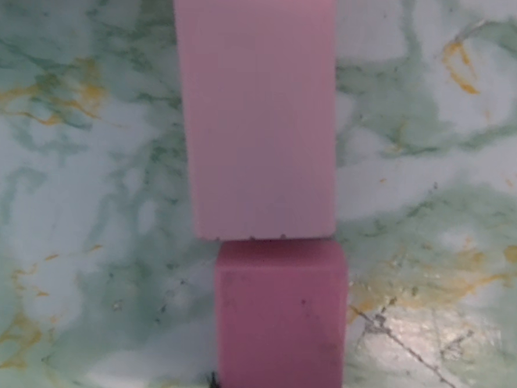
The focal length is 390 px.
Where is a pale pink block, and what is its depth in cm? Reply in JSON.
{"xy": [280, 281], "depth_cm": 8.1}
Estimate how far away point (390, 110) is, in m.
0.089
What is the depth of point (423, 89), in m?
0.088
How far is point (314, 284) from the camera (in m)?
0.081
